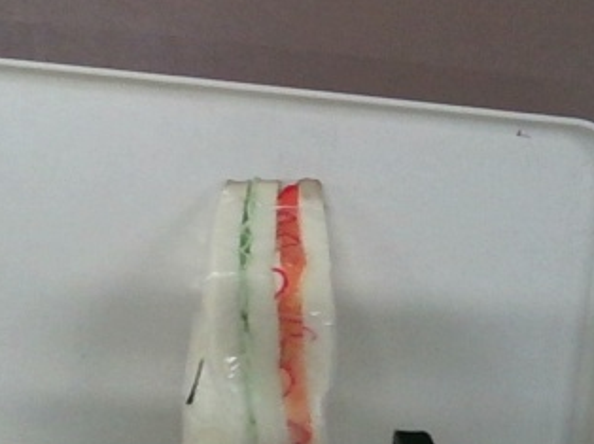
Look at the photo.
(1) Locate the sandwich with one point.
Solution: [265, 329]
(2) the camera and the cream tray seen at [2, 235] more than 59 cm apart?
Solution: No.
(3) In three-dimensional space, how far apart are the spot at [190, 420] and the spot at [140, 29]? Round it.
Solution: 18 cm.
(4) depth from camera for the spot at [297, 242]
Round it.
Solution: 33 cm.
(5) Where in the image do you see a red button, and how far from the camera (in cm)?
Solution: I can't spot any red button.
